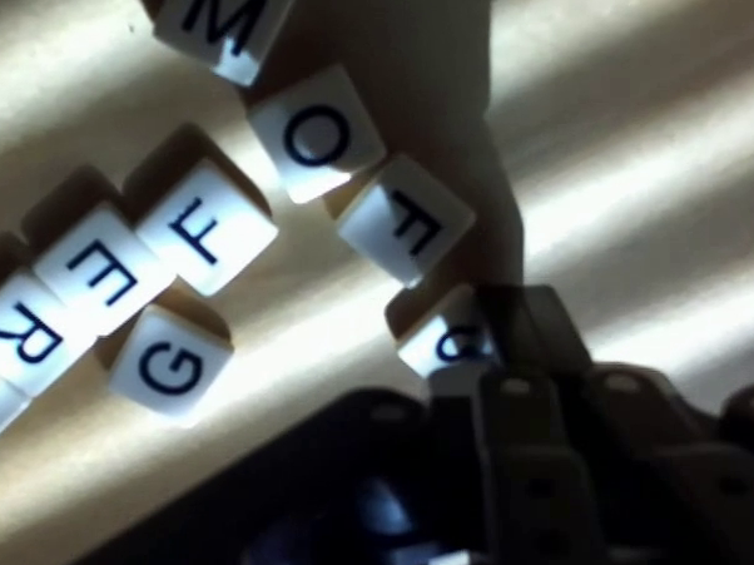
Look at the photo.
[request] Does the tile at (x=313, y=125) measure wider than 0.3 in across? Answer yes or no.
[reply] yes
